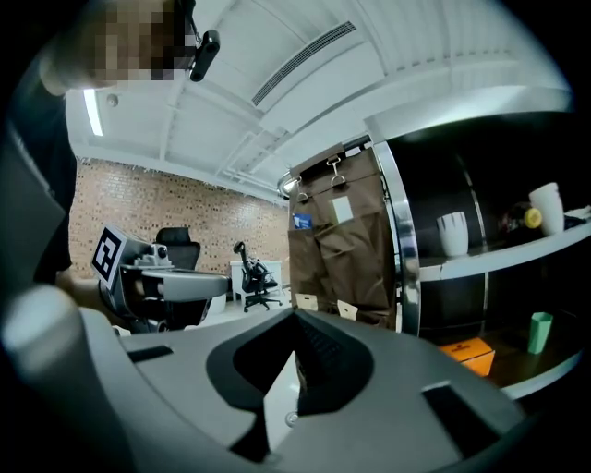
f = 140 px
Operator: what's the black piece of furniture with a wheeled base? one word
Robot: chair
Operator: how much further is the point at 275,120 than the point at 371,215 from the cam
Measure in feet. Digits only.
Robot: 4.1
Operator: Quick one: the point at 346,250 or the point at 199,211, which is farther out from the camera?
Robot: point at 199,211
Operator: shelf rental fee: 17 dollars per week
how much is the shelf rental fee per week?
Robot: 17 dollars
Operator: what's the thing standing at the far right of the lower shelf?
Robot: a green cup
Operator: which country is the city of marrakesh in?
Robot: marrakesh is in morocco.
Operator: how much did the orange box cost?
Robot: can't tell from the photo
